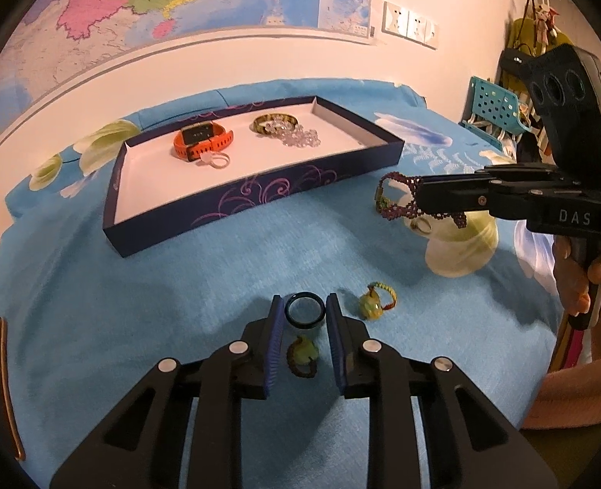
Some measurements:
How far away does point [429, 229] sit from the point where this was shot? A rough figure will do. 18 cm.
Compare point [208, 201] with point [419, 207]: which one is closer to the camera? Point [419, 207].
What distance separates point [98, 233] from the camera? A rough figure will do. 16 cm.
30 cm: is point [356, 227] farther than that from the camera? No.
